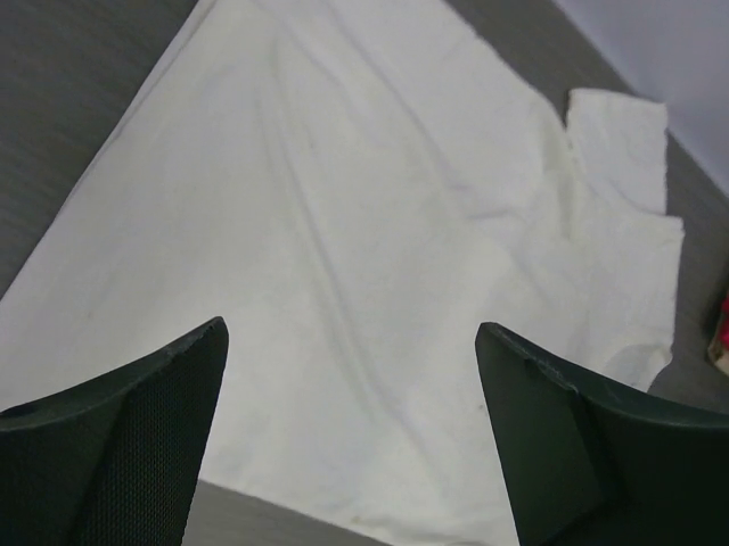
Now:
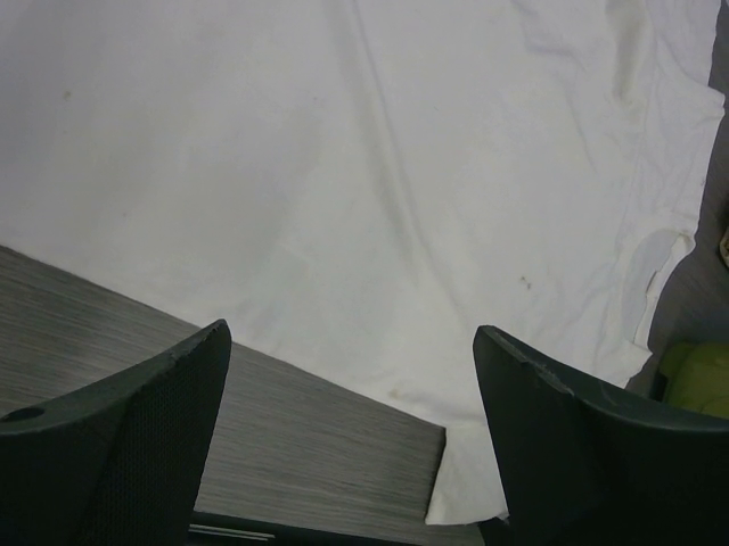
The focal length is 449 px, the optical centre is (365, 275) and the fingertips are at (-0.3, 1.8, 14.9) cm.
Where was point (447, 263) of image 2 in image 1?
[402, 401]
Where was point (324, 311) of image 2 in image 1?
[288, 451]
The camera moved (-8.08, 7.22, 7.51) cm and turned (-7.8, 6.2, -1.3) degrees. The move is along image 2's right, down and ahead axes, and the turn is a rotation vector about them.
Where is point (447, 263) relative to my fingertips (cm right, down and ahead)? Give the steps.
Match in image 1: (402, 401)
Lens distortion: small
Corrected for the turn = (402, 401) rotated by (7.8, -6.2, 1.3) degrees = (351, 337)
Shift in x = 351 - 447 = -96 px
Pixels from centre = 351 - 365 = -14 px
Depth = (focal length * move right - pixels from centre * move ahead) / shift = (449 * (-8.08) - (-14) * 7.51) / (-96) = (-3627.92 - (-105.14)) / (-96) = -3522.78 / (-96) = 36.7 cm
Right of the camera = (x - centre x) * depth / focal length = (447 - 365) * 36.7 / 449 = 6.7 cm
Down from the camera = (y - centre y) * depth / focal length = (263 - 275) * 36.7 / 449 = -1.0 cm
From the fingertips = (right, down, depth) - fingertips = (6.7, -1.0, 36.7) - (-0.3, 1.8, 14.9) = (7.0, -2.8, 21.8) cm
Is that point where the fingertips would close? no
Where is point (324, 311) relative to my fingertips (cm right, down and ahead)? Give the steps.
Match in image 1: (288, 451)
Lens distortion: small
Corrected for the turn = (288, 451) rotated by (7.8, -6.2, 1.3) degrees = (238, 385)
Shift in x = 238 - 324 = -86 px
Pixels from centre = 238 - 365 = -127 px
Depth = (focal length * move right - pixels from centre * move ahead) / shift = (449 * (-8.08) - (-127) * 7.51) / (-86) = (-3627.92 - (-953.77)) / (-86) = -2674.15 / (-86) = 31.1 cm
Right of the camera = (x - centre x) * depth / focal length = (324 - 365) * 31.1 / 449 = -2.8 cm
Down from the camera = (y - centre y) * depth / focal length = (311 - 275) * 31.1 / 449 = 2.5 cm
From the fingertips = (right, down, depth) - fingertips = (-2.8, 2.5, 31.1) - (-0.3, 1.8, 14.9) = (-2.5, 0.7, 16.2) cm
Is that point where the fingertips would close? no
